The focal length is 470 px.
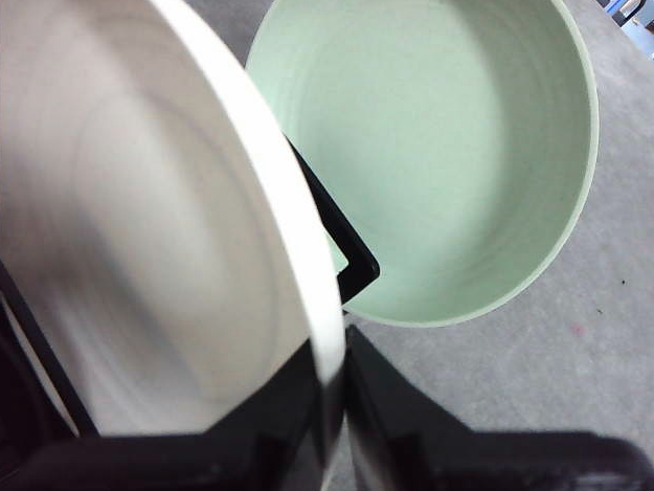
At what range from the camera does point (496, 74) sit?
8.60 inches

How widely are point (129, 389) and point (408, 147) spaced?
0.576 ft

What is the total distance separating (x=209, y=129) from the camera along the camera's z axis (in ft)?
0.41

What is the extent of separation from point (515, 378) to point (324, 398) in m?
0.27

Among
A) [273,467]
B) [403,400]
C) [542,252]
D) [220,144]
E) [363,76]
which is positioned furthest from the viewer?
[363,76]

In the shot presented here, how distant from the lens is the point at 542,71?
0.657ft

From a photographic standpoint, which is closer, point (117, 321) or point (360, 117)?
point (117, 321)

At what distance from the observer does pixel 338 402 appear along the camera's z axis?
0.359ft

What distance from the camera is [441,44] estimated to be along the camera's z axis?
23.1 cm

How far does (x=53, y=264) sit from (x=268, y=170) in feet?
0.45

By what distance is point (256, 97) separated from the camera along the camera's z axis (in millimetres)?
96

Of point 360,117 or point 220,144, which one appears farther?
point 360,117

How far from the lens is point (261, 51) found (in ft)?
0.90

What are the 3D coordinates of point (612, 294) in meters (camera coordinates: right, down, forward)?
(0.250, 0.043, 0.413)

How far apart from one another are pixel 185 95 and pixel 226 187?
26mm

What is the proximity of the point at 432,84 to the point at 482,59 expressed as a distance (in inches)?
1.06

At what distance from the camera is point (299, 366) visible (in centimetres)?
10.4

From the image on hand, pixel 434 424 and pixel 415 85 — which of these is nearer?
pixel 434 424

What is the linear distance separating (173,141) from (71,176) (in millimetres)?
53

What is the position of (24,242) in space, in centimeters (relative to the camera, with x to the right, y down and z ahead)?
(-11.9, -0.1, 19.0)

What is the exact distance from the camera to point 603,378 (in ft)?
1.20

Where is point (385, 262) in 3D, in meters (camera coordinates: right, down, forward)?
(0.034, 0.010, 0.275)

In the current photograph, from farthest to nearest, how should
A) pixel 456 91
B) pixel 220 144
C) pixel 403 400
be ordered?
1. pixel 456 91
2. pixel 220 144
3. pixel 403 400
